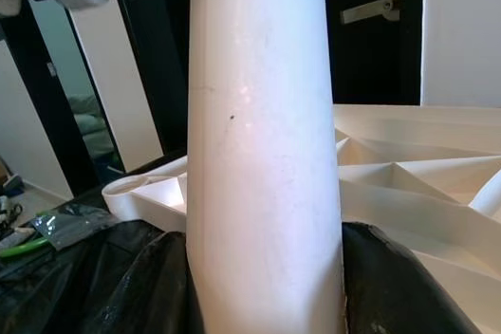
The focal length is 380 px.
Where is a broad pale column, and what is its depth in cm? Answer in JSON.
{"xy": [265, 253], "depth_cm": 7.1}
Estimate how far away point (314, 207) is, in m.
0.074
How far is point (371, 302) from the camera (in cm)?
6.7
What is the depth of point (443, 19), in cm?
54.9
